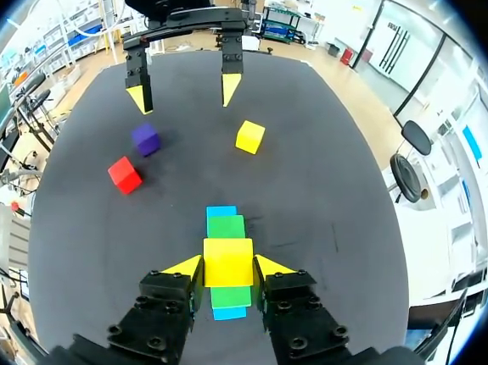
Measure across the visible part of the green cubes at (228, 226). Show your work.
Physical span ≈ 2.9 cm
Opposite edges: (207, 226), (244, 226)
Span in pixels = 244 − 207 = 37 px
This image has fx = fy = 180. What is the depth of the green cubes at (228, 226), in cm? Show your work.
Distance = focal length × physical span / span in pixels = 180 × 2.9 / 37 = 14.1 cm
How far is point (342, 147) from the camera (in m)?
0.28
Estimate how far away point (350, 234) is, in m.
0.21
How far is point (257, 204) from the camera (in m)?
0.22
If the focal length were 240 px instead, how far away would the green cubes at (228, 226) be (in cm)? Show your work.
Distance = focal length × physical span / span in pixels = 240 × 2.9 / 37 = 18.8 cm
